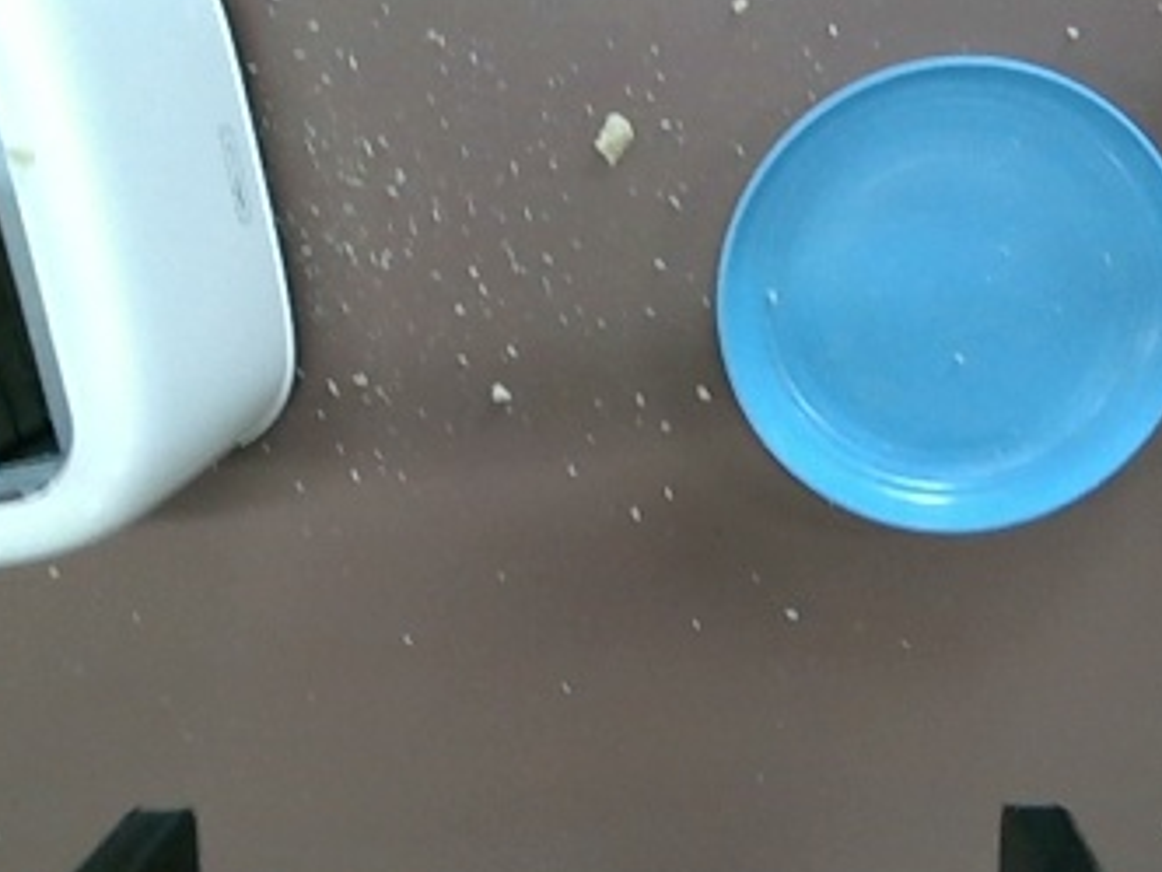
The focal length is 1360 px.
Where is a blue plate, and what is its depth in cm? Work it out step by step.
Position in the image: (964, 253)
Edge pixels: (959, 57), (959, 530)
Apparent span = 530 - 57 = 473 px
Actual span ≈ 19.7 cm
Depth = focal length · actual span / apparent span = 1360 · 19.7 / 473 = 56.6 cm
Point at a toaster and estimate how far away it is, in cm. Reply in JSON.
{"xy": [15, 54], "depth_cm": 41.0}
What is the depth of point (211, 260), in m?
0.50
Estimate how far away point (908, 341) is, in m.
0.58
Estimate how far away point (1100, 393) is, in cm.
57.4
